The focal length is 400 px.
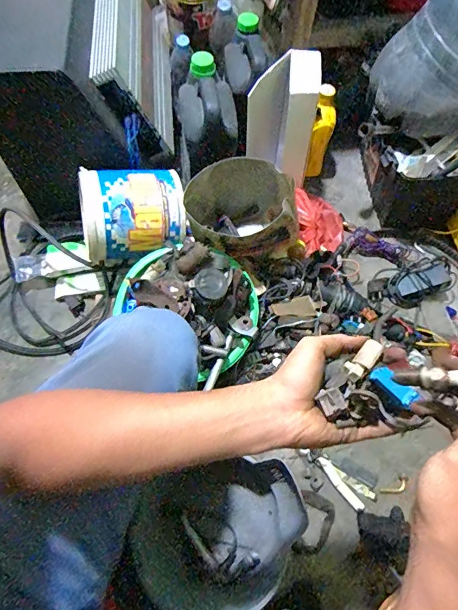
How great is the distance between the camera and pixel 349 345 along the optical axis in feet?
1.272

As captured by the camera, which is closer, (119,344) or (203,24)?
(119,344)

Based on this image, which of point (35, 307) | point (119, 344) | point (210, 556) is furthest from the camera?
point (35, 307)

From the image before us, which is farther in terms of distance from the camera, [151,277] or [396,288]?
[396,288]

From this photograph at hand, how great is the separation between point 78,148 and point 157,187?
8.10 inches

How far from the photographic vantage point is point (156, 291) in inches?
28.78

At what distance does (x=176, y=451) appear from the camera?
0.345 meters

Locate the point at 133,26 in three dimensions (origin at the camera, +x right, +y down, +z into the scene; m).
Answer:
(-0.202, -0.586, 0.852)

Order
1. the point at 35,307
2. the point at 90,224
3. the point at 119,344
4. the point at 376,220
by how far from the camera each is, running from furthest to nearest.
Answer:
the point at 376,220
the point at 35,307
the point at 90,224
the point at 119,344

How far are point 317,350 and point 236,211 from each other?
52.5cm

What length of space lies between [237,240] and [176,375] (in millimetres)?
419

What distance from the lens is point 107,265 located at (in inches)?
35.00

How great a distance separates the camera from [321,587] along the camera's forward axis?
2.251 ft

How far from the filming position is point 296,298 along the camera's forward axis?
0.878m

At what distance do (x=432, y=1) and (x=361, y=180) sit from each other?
0.421m

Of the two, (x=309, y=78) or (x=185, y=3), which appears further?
(x=185, y=3)

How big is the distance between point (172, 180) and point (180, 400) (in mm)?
560

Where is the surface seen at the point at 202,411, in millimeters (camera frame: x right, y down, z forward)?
(-23, 93, 352)

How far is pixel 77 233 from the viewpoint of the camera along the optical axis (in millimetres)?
956

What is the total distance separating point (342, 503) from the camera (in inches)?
29.25

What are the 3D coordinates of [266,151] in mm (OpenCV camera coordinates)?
(83, -344, 905)

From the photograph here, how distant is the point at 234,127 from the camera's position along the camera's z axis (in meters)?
0.797

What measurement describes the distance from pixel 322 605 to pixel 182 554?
0.253 meters
